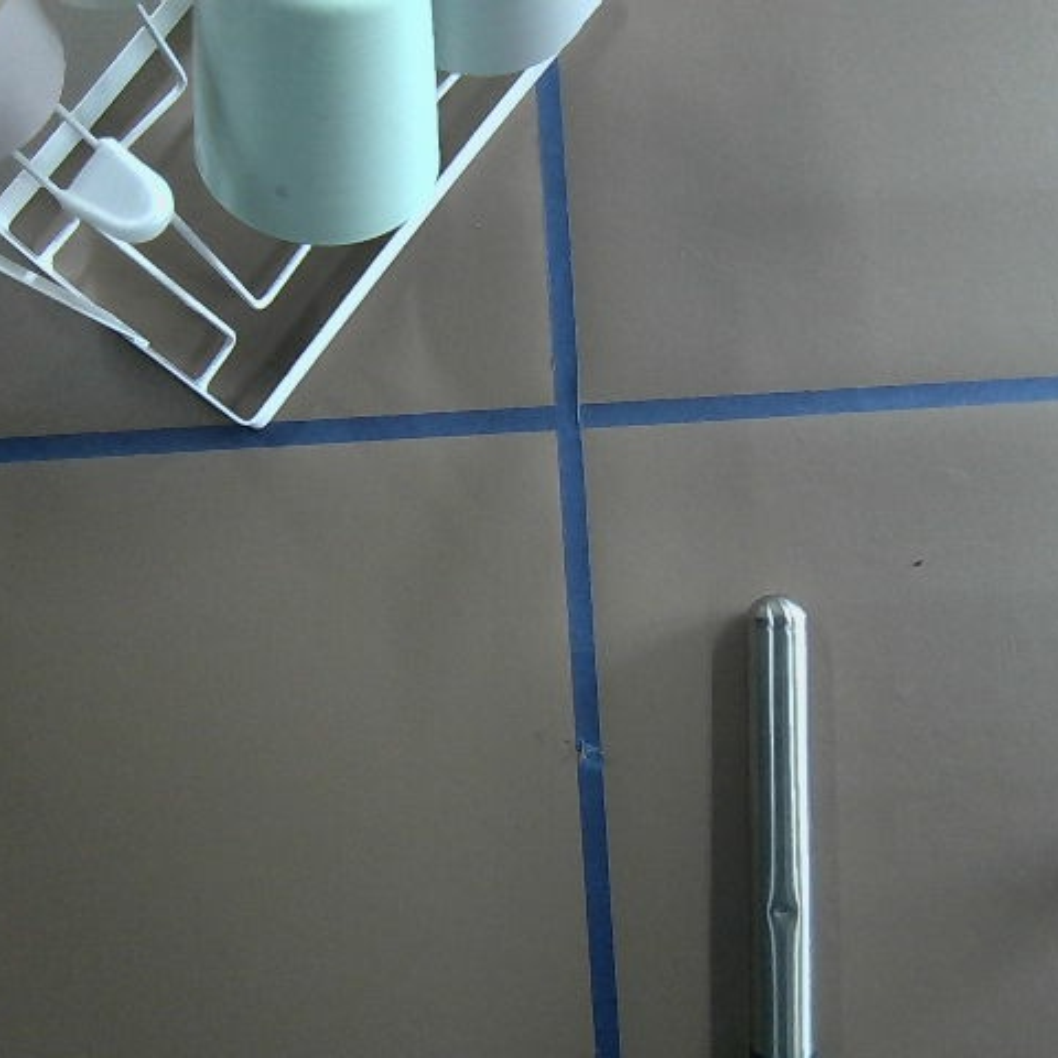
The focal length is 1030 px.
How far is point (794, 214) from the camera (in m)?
0.411
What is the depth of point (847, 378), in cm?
41.0
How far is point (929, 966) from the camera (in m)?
0.406
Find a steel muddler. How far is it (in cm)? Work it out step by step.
Location: (779, 840)
Endpoints: (755, 826), (811, 826)
Apparent size = 811 - 755 = 56 px
Physical size: about 2.1 cm
Depth = focal length * physical size / apparent size = 1030 * 2.1 / 56 = 38.6 cm
